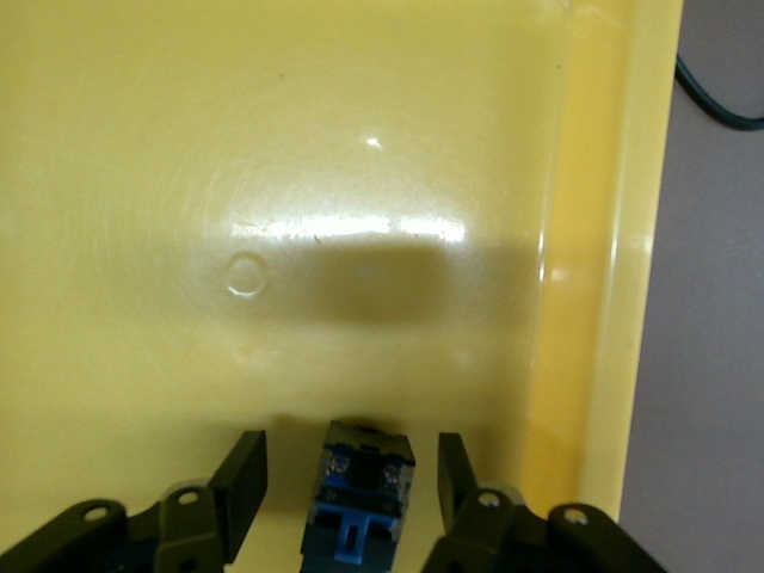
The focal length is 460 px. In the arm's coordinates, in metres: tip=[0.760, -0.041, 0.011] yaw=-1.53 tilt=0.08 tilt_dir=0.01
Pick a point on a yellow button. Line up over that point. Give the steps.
Yellow button: at (357, 496)
Where the gripper would land: (354, 456)
Error right in the image ~ 0.002 m
Error up in the image ~ -0.003 m
Image right, in the arm's axes = (cos(yaw), sin(yaw)) = (cos(-1.53), sin(-1.53)) = (0.041, -0.999)
Image up, in the arm's axes = (-sin(yaw), cos(yaw)) = (0.999, 0.041)
Move = error right * image right + error up * image up = 0.002 * (0.041, -0.999) + (-0.003) * (0.999, 0.041) = (-0.003, -0.002) m
New position = tip + move = (0.760, -0.041) + (-0.003, -0.002) = (0.757, -0.043) m
Length of the move = sqrt((-0.003)**2 + (-0.002)**2) = 0.004 m
Lined up already (within 0.02 m)? 0.004 < 0.02, so yes
